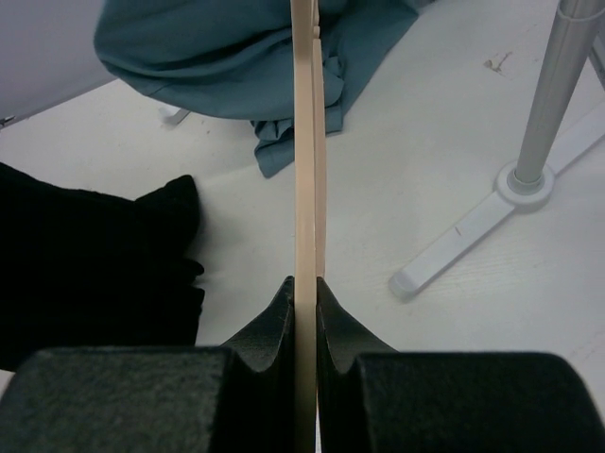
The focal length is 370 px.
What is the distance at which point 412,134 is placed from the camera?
1.621ft

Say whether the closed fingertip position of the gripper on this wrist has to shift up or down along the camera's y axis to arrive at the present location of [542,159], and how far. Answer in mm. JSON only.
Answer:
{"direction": "up", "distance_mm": 85}

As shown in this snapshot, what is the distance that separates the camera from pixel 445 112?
1.597ft

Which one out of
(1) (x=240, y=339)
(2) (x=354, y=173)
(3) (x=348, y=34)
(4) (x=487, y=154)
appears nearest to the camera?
(1) (x=240, y=339)

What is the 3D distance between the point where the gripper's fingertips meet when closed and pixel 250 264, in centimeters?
38.3

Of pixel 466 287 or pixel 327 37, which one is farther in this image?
pixel 327 37

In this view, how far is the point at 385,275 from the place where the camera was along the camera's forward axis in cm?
45.3

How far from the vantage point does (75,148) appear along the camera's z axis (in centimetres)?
74.0

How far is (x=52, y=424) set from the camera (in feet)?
0.099

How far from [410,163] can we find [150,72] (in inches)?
12.95

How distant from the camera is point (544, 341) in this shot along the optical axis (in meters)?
0.376

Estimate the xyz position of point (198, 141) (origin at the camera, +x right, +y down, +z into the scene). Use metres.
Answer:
(-0.189, -0.154, 0.627)

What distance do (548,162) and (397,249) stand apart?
0.192 metres

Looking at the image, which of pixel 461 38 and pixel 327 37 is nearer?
pixel 461 38

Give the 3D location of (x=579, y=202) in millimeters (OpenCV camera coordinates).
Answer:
(294, -33, 402)

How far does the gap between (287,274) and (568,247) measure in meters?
0.326

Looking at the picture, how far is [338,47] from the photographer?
21.68 inches

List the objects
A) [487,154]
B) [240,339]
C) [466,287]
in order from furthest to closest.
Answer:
[487,154]
[466,287]
[240,339]

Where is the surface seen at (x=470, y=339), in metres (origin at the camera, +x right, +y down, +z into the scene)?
(0.174, 0.116, 0.401)

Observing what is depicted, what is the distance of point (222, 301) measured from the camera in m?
0.521

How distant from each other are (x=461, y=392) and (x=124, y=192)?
71.4 cm

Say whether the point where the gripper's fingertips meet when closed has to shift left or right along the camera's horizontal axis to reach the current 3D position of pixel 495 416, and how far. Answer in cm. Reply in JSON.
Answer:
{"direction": "right", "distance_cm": 1.7}

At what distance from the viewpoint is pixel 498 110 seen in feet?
1.519

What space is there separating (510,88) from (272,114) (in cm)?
30.6

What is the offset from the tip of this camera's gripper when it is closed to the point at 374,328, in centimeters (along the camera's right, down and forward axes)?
(7.8, 9.6, 29.0)

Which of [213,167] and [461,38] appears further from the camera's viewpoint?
[213,167]

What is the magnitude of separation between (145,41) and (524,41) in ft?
1.520
